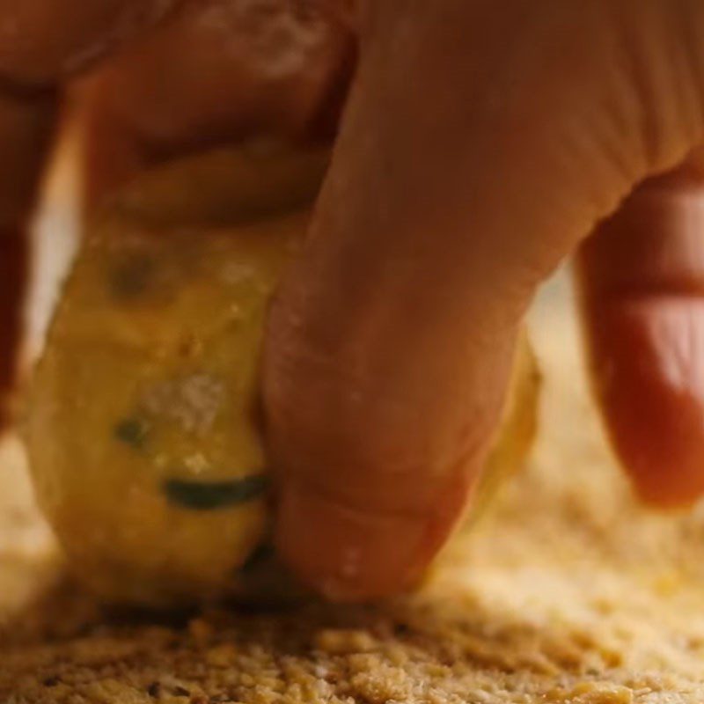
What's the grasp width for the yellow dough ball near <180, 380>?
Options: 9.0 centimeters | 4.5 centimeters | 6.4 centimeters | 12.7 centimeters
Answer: 4.5 centimeters
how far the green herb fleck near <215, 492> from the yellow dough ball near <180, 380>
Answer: 1.1 centimeters
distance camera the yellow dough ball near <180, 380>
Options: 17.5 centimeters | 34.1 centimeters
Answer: 17.5 centimeters
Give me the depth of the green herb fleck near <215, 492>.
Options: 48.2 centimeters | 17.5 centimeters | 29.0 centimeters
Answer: 17.5 centimeters
